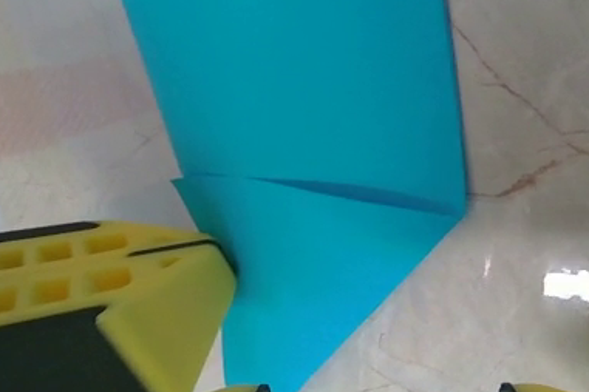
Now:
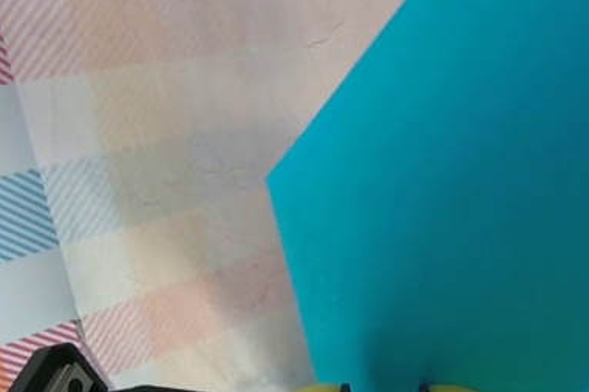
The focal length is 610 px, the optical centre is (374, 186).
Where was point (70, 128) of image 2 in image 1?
out of view
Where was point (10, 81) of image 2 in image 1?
out of view
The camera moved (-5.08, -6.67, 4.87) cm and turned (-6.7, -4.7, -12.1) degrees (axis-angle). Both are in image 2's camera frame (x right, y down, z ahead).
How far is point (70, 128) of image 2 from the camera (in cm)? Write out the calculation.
Match in image 1: out of view, so can't triangulate
Depth by eye ≈ 39.0 cm
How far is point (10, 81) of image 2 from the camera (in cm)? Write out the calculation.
Match in image 1: out of view, so can't triangulate
Depth by eye ≈ 57.0 cm
